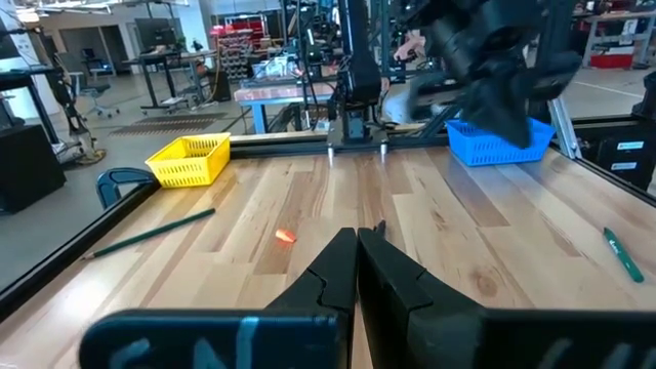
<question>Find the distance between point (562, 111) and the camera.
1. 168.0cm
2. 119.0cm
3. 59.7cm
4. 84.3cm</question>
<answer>3.</answer>
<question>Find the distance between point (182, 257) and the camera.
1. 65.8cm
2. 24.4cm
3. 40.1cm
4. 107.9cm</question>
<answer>3.</answer>
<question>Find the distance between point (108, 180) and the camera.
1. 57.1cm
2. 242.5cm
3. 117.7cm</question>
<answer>1.</answer>
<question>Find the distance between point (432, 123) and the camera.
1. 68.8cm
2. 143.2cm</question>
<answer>1.</answer>
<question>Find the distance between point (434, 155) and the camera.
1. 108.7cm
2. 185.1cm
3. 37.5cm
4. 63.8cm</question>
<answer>4.</answer>
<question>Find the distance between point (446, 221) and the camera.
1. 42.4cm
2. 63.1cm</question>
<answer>1.</answer>
